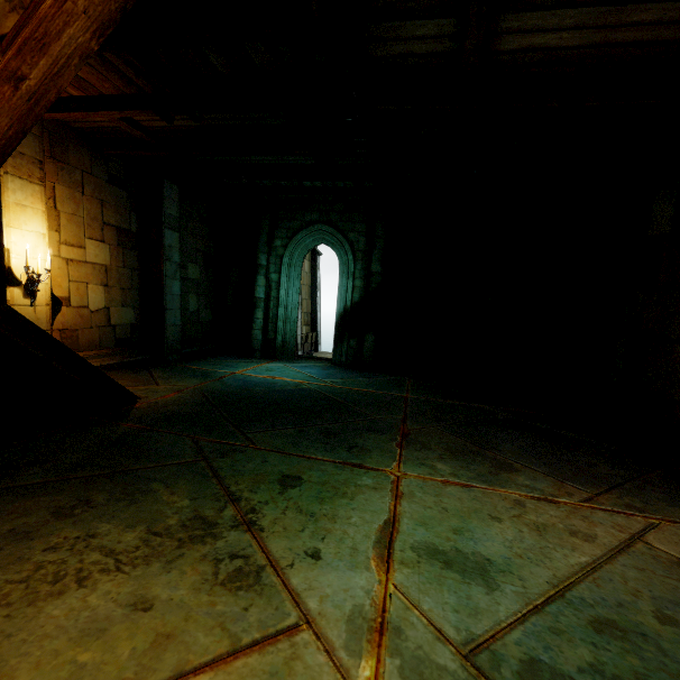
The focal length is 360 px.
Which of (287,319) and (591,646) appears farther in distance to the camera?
(287,319)

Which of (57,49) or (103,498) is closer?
(57,49)

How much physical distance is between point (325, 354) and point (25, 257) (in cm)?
1567

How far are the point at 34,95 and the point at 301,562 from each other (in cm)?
388

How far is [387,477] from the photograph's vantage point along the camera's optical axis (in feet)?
13.2

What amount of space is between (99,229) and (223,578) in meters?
8.32

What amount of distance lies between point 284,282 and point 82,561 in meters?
9.67

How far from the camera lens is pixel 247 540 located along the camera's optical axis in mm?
2765

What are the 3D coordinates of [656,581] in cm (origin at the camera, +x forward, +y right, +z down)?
(272, 240, 183)

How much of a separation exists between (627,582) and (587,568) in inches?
9.9

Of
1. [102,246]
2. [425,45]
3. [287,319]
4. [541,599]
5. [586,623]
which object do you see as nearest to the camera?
[586,623]

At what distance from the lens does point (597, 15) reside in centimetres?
370

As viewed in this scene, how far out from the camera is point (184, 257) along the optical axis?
35.9ft

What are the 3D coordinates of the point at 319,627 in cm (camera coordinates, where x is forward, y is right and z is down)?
(207, -12, 167)

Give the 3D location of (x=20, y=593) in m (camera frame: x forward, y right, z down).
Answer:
(2.12, -1.90, 1.50)

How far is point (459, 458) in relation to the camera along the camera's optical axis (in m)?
4.78

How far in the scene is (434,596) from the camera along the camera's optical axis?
7.80ft

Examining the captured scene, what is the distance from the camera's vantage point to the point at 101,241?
26.4 ft

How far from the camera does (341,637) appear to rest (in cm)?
202

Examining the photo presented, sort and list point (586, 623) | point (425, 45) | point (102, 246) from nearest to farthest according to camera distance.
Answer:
point (586, 623) < point (425, 45) < point (102, 246)

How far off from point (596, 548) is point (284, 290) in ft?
32.6

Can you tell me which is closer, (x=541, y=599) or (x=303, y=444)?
(x=541, y=599)

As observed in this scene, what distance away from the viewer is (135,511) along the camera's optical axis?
3.01 m
